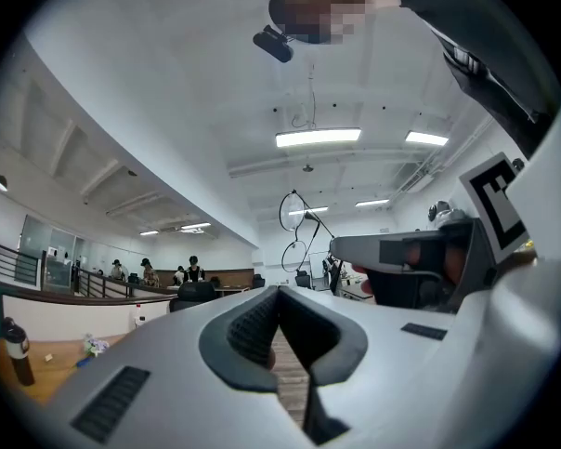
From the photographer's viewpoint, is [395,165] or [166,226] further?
[166,226]

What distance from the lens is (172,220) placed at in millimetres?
4259

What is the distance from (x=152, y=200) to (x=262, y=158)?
11.153 feet

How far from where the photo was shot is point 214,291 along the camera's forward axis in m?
1.139

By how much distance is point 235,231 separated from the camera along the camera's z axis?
2.952 meters

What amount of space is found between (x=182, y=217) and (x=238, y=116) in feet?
13.260

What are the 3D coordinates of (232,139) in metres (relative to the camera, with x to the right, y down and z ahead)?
(-0.884, -1.579, 2.268)

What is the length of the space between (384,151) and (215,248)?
6.026m

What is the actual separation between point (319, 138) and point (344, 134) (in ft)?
1.103

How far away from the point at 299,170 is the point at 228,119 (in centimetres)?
189.2

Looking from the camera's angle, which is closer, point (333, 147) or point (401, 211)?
point (333, 147)

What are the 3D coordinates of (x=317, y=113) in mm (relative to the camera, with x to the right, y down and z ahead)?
(647, -1883, 1970)

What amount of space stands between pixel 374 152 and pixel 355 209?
8.333 feet

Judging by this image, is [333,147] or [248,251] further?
[248,251]

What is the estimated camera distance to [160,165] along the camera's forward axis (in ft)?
3.489

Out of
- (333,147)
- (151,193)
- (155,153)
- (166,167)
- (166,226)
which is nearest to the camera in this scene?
(155,153)

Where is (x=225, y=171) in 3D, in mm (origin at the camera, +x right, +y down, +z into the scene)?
(-1138, -1095, 2646)

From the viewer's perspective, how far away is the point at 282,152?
2.728 metres

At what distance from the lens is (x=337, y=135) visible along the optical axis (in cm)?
157.4

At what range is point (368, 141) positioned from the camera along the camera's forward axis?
2525 mm

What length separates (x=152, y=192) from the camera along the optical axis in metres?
2.960

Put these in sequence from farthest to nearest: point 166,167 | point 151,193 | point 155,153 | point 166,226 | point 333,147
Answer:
1. point 166,226
2. point 151,193
3. point 333,147
4. point 166,167
5. point 155,153

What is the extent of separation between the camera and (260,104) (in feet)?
5.735
